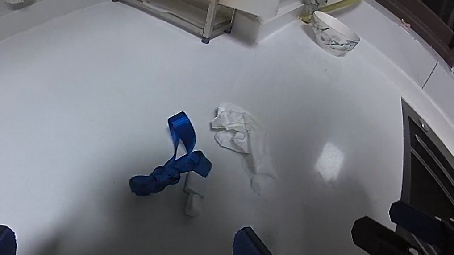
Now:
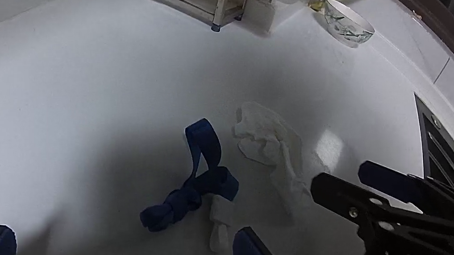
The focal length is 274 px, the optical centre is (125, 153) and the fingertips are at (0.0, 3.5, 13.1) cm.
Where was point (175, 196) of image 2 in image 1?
[158, 171]
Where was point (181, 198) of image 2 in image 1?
[163, 173]
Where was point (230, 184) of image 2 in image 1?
[203, 164]
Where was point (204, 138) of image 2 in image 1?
[182, 127]
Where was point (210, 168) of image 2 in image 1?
[187, 152]
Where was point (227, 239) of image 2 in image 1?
[201, 207]
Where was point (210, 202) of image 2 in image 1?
[186, 177]
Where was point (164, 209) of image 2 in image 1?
[147, 178]
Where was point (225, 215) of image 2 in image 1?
[199, 188]
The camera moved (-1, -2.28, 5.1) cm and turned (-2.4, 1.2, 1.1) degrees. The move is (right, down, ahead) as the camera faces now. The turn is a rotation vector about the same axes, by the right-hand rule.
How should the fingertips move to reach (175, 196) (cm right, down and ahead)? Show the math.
Same point in image 1: (158, 171)
Lens distortion: small
Without the rotation = (158, 171) rotated by (2.4, -1.2, -1.1) degrees = (152, 159)
Shift in y = 159 - 196 = -37 px
Pixels from centre = 159 - 153 = 6 px
Depth = (focal length * move down - pixels from centre * move ahead) / shift = (274 * (-2.28) - 6 * 5.1) / (-37) = (-624.72 - 30.6) / (-37) = -655.32 / (-37) = 17.7 cm
Right of the camera = (x - centre x) * depth / focal length = (175 - 125) * 17.7 / 274 = 3.2 cm
Down from the camera = (y - centre y) * depth / focal length = (196 - 153) * 17.7 / 274 = 2.8 cm
Offset = (right, down, depth) - fingertips = (3.2, 2.8, 17.7) - (0.0, 3.5, 13.1) = (3.2, -0.7, 4.6) cm
Would closing now pinch that exact spot? no
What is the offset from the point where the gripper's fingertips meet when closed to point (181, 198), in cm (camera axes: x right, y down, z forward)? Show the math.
Same point in image 1: (163, 173)
Lens distortion: small
Without the rotation = (163, 173) rotated by (2.4, -1.2, -1.1) degrees = (157, 161)
Shift in y = 161 - 198 = -37 px
Pixels from centre = 161 - 153 = 8 px
Depth = (focal length * move down - pixels from centre * move ahead) / shift = (274 * (-2.28) - 8 * 5.1) / (-37) = (-624.72 - 40.8) / (-37) = -665.52 / (-37) = 18.0 cm
Right of the camera = (x - centre x) * depth / focal length = (181 - 125) * 18.0 / 274 = 3.7 cm
Down from the camera = (y - centre y) * depth / focal length = (198 - 153) * 18.0 / 274 = 3.0 cm
Offset = (right, down, depth) - fingertips = (3.7, 3.0, 18.0) - (0.0, 3.5, 13.1) = (3.7, -0.5, 4.9) cm
Would closing now pinch that exact spot? no
